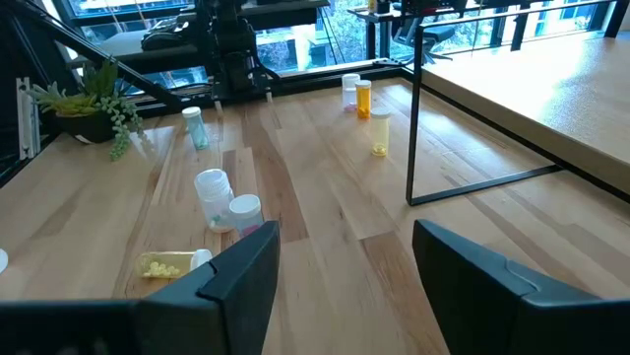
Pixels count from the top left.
If a robot sorting these two by position mixed up its rule and ordered them left-to-right instead of right-to-left, which comes first, the white cap at pixel x=213, y=188 or the yellow bottle at pixel x=364, y=84?
A. the white cap
B. the yellow bottle
Answer: A
Moving straight from the camera at a steady speed, which of the yellow bottle at pixel x=364, y=84 or the white cap at pixel x=213, y=188 would be reached sooner?
A. the white cap
B. the yellow bottle
Answer: A
Reading the scene left to right like a line of text, which comes first, the white cap at pixel x=213, y=188 or the yellow bottle at pixel x=364, y=84?
A. the yellow bottle
B. the white cap
Answer: B
Plotting raw top-origin pixel (x, y) centers on a standard y-up chart, which point sits nearer the chart's top, the yellow bottle at pixel x=364, y=84 or the white cap at pixel x=213, y=188?
A. the white cap
B. the yellow bottle
Answer: A
If the photo were read like a map with north at the top, which of the white cap at pixel x=213, y=188 or the yellow bottle at pixel x=364, y=84 would be further south?
A. the white cap
B. the yellow bottle
Answer: A
Which would a lidar pulse from the camera bounce back from sooner: the yellow bottle at pixel x=364, y=84 or the white cap at pixel x=213, y=188?
A. the yellow bottle
B. the white cap
Answer: B
